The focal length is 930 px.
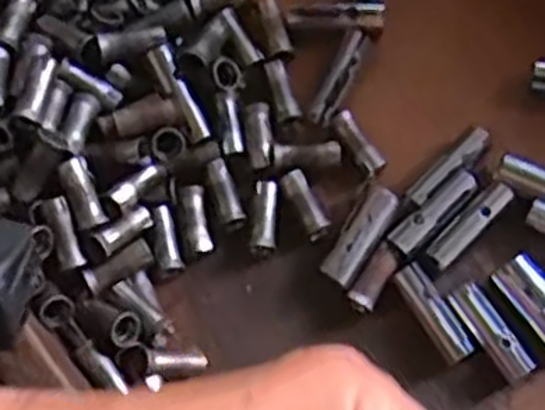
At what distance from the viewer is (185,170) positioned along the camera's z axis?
345 millimetres

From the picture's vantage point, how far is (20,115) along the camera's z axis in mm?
316

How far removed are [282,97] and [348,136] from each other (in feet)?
0.093

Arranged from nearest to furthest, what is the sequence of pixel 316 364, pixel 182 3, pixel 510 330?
pixel 316 364 < pixel 510 330 < pixel 182 3

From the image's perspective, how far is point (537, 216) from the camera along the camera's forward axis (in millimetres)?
324

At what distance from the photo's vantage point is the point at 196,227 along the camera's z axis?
335 mm

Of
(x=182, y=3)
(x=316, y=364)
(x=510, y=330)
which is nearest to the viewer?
(x=316, y=364)

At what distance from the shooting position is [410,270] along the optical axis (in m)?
0.322

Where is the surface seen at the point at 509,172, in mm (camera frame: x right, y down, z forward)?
(83, -11, 328)

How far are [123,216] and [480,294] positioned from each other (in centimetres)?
12.6

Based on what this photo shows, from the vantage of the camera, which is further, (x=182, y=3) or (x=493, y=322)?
(x=182, y=3)

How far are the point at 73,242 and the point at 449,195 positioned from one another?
13.2 cm

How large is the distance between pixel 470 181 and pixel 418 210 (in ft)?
0.073

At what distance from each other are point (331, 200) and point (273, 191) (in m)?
0.022

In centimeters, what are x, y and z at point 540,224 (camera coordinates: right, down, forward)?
(9.3, 0.7, 32.4)

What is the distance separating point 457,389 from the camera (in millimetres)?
323

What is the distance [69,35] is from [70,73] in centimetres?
1.6

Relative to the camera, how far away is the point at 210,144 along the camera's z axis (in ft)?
1.132

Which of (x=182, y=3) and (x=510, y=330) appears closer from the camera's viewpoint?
(x=510, y=330)

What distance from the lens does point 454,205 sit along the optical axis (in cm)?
33.0

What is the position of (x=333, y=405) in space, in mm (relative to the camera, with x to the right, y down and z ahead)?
(15, 48, 222)

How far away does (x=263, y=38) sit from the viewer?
354 millimetres

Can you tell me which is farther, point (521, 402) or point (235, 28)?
point (235, 28)
